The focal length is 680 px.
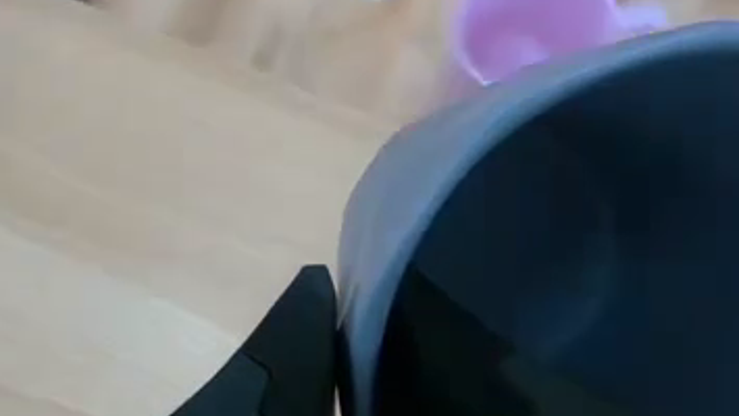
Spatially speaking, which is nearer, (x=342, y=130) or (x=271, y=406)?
(x=271, y=406)

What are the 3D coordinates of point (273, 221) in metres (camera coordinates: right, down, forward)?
(-0.040, 0.005, 0.278)

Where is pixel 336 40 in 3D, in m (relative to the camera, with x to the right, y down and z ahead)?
(-0.024, -0.114, 0.456)

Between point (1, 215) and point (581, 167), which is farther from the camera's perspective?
point (1, 215)

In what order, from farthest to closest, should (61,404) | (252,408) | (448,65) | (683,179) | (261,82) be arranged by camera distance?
1. (448,65)
2. (261,82)
3. (61,404)
4. (683,179)
5. (252,408)

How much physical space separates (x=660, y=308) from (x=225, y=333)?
0.549 ft

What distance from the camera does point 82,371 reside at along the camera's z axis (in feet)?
0.86

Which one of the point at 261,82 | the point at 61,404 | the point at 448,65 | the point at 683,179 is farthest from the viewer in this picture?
the point at 448,65

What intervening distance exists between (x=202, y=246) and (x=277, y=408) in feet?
0.73

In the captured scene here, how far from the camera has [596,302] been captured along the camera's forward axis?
0.17 m

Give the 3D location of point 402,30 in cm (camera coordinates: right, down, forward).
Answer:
(2.1, -12.1, 45.8)

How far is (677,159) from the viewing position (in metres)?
0.14

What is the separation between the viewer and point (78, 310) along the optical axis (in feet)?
0.88

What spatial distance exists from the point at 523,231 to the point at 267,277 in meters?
0.14

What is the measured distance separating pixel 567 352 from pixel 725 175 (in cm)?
5.4

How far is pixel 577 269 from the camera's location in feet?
0.55

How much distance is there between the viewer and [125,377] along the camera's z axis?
26.3 cm

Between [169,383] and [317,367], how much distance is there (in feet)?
0.70

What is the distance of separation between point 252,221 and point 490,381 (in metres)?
0.22

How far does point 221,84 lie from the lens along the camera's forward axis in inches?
11.46

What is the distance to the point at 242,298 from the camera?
27.1 centimetres

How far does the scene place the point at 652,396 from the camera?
15.0 cm
